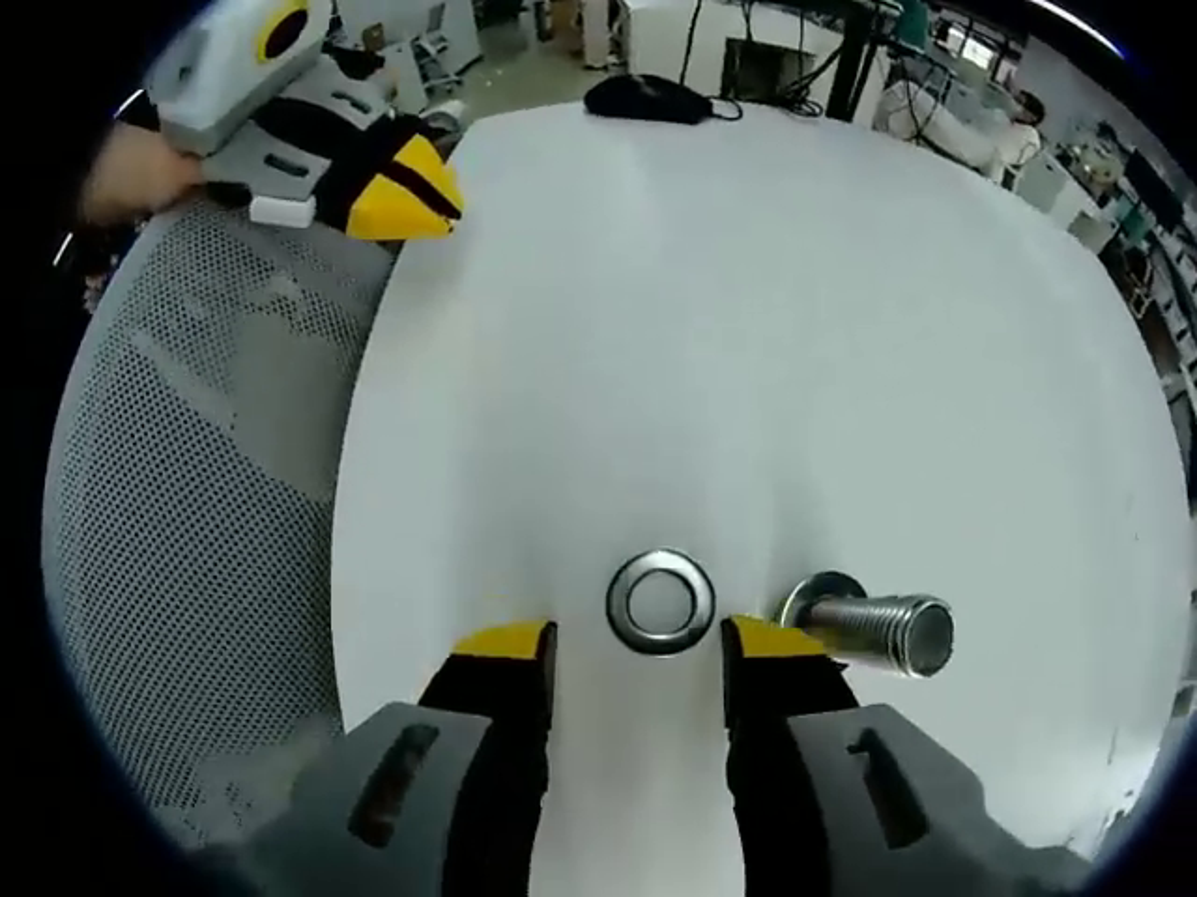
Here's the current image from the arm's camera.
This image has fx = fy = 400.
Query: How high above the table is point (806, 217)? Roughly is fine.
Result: Its height is 0.00 m.
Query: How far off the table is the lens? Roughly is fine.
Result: The camera is at 0.14 m.
